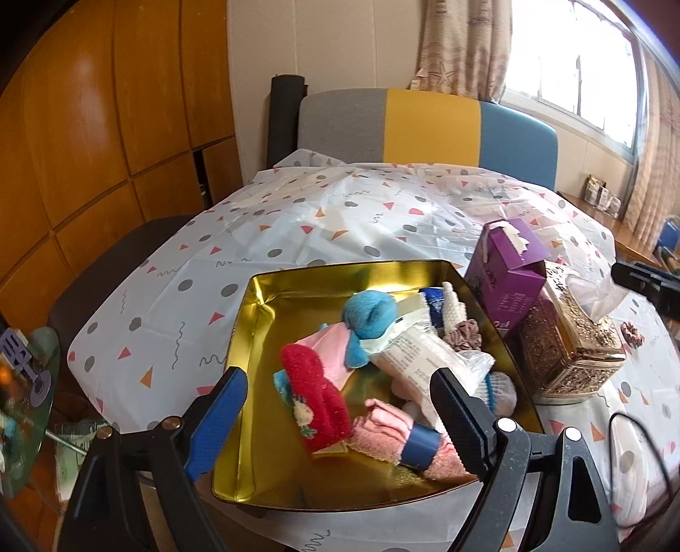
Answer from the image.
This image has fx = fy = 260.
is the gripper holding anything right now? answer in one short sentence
no, the gripper's jaws are open and empty.
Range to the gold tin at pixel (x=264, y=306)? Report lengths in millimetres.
Approximately 357 mm.
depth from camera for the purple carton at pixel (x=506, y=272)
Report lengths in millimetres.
Approximately 226 mm.
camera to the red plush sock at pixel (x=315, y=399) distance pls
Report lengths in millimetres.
Approximately 195 mm.
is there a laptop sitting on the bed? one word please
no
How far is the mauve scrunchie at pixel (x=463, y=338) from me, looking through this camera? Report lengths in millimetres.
Approximately 240 mm.
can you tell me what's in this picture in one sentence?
a shiny gold tray full of rolled cloths and small packages sits on a bed covered with a patterned plastic sheet, next to a purple box and an ornate gold tissue box.
